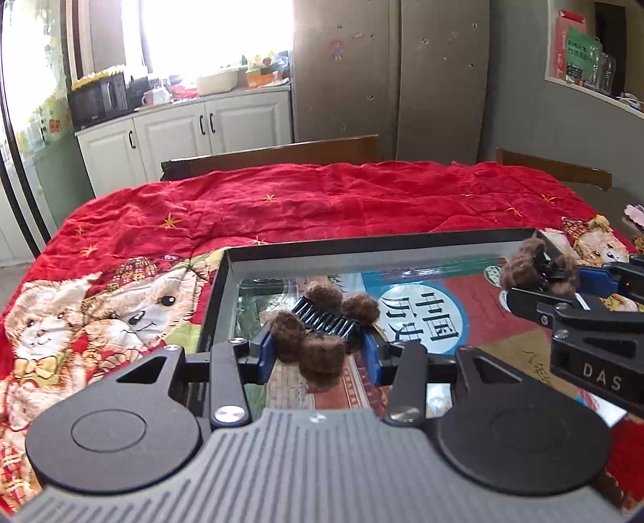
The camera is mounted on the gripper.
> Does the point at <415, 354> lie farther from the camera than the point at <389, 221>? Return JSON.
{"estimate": false}
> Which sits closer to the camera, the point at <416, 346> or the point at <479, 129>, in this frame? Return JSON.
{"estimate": "point at <416, 346>"}
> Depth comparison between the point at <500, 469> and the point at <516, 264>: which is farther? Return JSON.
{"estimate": "point at <516, 264>"}
